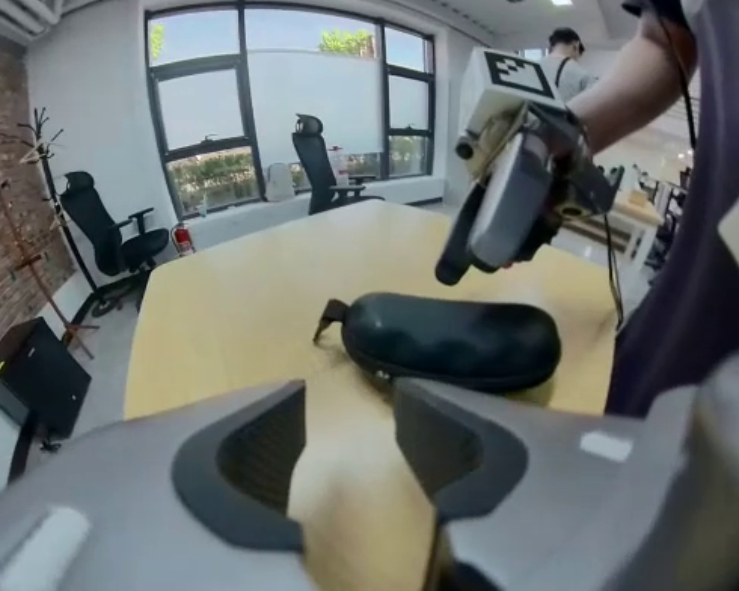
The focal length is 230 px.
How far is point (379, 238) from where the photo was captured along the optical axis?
38.3 cm

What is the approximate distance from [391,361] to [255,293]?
0.198 m

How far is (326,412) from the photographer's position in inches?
5.87

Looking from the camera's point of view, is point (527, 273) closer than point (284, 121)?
Yes

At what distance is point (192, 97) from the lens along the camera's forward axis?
1173mm

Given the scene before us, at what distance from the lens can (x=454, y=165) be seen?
2.582m

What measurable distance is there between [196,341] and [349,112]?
2.717 m

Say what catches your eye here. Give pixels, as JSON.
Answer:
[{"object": "case", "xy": [453, 339]}]

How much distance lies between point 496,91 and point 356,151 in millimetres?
2651

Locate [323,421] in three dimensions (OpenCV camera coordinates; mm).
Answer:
(-30, 87, 144)

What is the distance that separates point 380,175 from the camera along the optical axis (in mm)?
2585

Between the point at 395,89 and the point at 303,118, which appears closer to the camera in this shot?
the point at 303,118

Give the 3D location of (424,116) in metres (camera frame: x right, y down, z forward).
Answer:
(0.786, -2.324, 2.410)

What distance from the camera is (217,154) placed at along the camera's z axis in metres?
1.597

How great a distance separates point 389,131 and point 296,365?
2.964 meters

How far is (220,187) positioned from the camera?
5.869 ft

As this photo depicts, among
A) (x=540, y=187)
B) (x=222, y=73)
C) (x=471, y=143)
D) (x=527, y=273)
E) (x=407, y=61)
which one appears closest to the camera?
(x=540, y=187)

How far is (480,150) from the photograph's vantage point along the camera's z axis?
15.8cm
